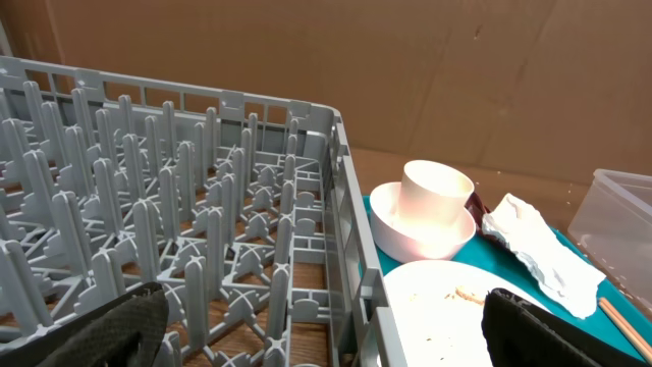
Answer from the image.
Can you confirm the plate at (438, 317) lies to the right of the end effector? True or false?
true
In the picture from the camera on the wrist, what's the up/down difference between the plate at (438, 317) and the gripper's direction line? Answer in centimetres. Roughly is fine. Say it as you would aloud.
seventeen centimetres down
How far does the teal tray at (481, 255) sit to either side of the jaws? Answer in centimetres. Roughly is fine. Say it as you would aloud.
nineteen centimetres right
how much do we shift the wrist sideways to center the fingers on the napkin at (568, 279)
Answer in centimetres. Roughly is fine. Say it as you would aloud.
twenty-six centimetres right
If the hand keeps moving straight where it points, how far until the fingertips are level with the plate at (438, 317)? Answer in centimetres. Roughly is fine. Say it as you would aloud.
fourteen centimetres
